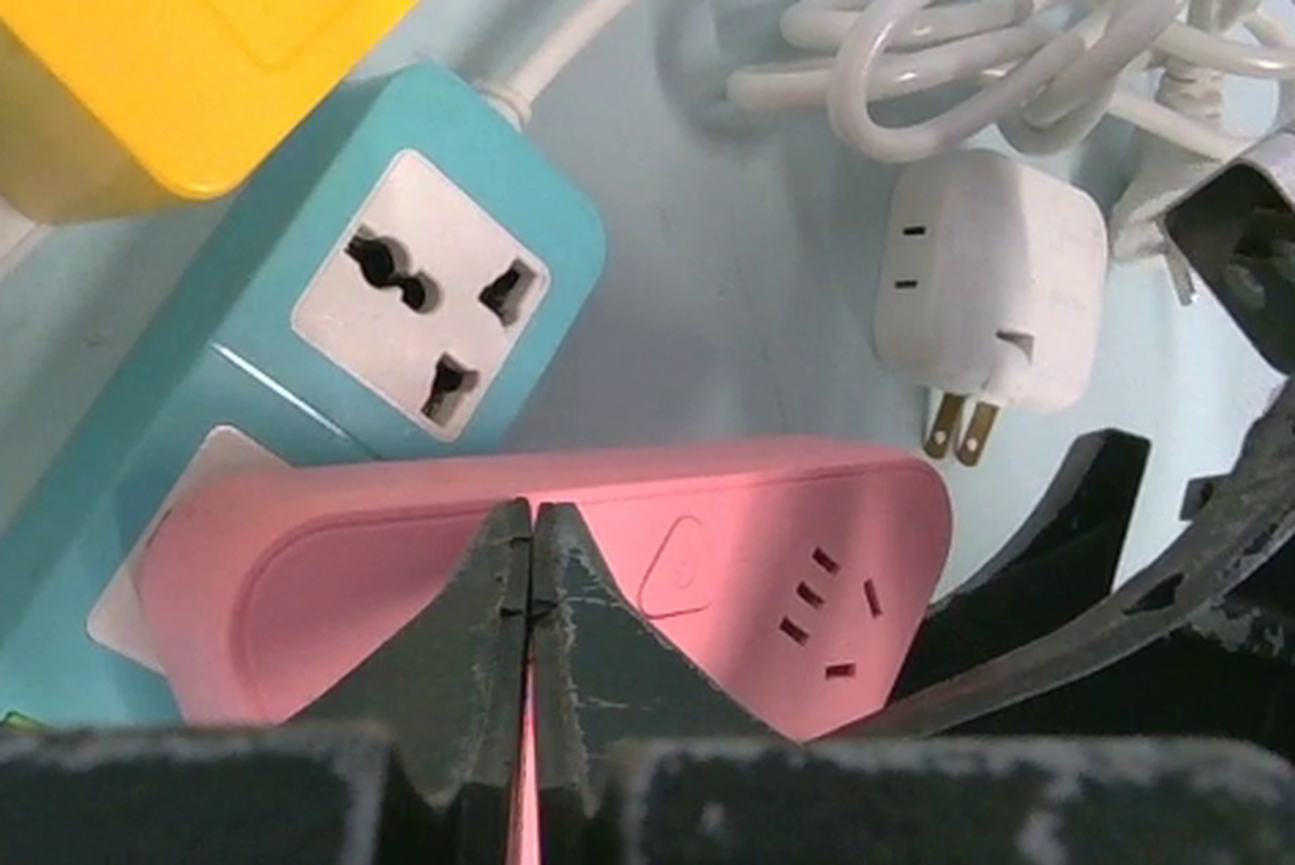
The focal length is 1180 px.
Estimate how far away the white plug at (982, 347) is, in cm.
28.7
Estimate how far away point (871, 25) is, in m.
0.21
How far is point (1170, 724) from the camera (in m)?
0.16
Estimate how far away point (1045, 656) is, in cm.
16.3
